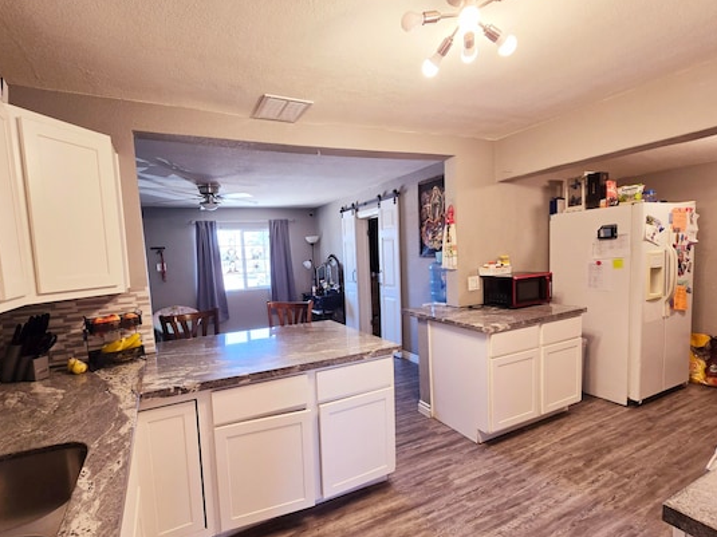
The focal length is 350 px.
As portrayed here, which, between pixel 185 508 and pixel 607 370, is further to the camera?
pixel 607 370

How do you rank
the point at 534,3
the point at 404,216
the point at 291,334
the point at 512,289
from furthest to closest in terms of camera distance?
the point at 404,216 > the point at 512,289 > the point at 291,334 > the point at 534,3

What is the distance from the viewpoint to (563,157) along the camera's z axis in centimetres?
258

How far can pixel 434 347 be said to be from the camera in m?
2.81

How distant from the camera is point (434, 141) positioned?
2.76m

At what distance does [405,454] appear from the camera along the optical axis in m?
2.38

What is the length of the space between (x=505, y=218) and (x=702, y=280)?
2.34 m

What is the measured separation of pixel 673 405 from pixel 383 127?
3256 millimetres

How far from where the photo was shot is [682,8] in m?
1.48

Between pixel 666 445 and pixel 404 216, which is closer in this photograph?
pixel 666 445

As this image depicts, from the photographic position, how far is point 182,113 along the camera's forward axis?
1.95 meters

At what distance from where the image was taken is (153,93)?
1.78 metres

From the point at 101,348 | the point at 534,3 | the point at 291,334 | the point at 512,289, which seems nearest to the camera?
the point at 534,3

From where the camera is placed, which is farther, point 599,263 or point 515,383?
point 599,263

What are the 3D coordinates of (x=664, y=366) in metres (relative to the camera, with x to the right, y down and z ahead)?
(2.60, 0.85, 3.16)

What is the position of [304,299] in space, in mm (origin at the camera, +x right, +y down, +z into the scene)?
(-1010, 583, 6394)

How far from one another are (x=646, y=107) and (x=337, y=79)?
1.78 meters

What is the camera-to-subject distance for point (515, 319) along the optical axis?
8.24 feet

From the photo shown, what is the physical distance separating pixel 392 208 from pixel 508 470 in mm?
2961

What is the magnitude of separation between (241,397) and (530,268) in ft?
9.32

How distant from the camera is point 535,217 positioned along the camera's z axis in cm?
339

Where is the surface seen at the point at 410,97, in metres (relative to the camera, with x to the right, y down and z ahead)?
(0.29, -0.97, 2.07)

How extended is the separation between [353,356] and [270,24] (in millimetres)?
1492
